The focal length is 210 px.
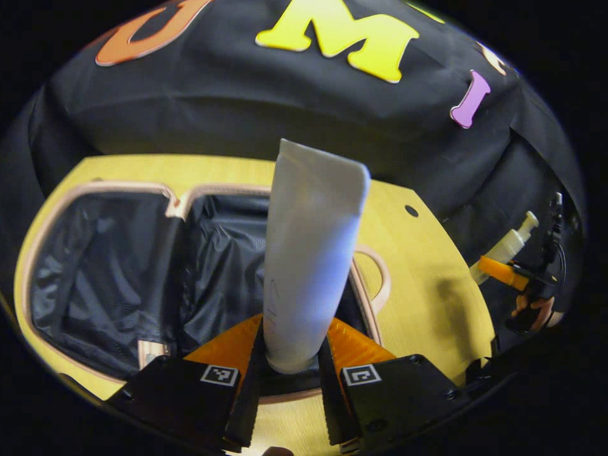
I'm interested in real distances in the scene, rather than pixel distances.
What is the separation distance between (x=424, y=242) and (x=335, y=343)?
457 millimetres

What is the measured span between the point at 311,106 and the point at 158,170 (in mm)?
373

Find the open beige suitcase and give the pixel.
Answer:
(99, 188)

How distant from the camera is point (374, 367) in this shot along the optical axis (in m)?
0.06

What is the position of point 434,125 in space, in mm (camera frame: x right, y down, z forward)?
(394, -349, 429)

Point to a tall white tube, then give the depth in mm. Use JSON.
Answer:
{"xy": [309, 246], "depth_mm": 63}

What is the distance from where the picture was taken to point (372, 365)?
6.4 cm

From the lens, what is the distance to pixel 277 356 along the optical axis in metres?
0.10

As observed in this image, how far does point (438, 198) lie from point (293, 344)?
852mm

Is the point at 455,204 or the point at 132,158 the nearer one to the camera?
the point at 132,158

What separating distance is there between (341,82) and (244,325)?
1.603 feet

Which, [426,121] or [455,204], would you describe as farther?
[455,204]

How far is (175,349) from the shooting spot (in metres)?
0.12

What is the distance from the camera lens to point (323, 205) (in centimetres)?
5.8

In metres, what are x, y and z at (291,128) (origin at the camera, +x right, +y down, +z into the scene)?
(-0.027, -0.253, 0.398)

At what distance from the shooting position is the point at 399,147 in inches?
19.20

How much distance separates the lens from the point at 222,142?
391mm

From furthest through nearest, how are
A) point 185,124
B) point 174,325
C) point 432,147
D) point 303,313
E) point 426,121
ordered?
point 432,147 → point 426,121 → point 185,124 → point 174,325 → point 303,313

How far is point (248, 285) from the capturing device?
243 millimetres
